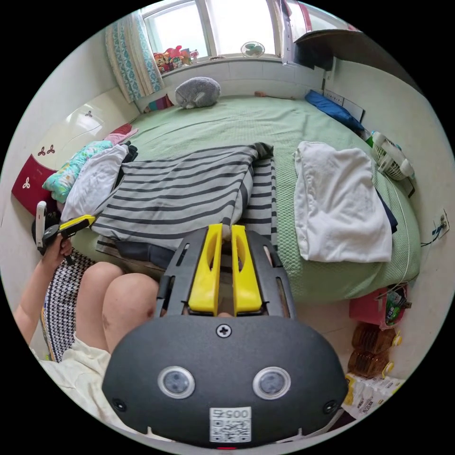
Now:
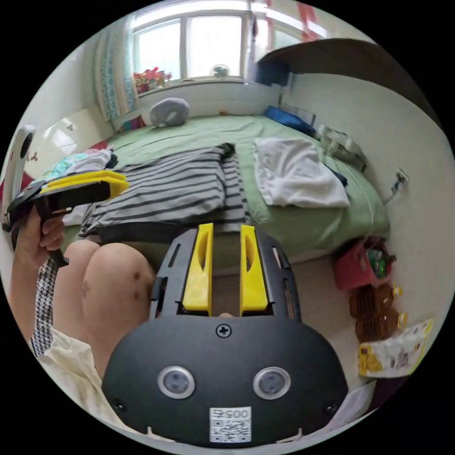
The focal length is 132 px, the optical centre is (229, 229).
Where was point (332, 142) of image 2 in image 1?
[385, 156]
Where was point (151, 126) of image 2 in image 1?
[178, 107]
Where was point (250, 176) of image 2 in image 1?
[288, 201]
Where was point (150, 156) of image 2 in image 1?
[172, 150]
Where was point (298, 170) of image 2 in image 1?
[349, 206]
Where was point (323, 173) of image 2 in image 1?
[375, 212]
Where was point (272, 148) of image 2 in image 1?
[320, 163]
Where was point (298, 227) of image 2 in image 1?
[327, 283]
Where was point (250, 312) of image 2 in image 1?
on the gripper
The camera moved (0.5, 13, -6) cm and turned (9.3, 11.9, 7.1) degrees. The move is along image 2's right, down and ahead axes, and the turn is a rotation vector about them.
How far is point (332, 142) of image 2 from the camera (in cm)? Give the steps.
Match in image 1: (385, 156)
Lens distortion: too large to triangulate
Estimated depth ≈ 46.7 cm
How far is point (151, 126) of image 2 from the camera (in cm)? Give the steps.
Match in image 1: (178, 107)
Lens distortion: too large to triangulate
Estimated depth ≈ 105.7 cm
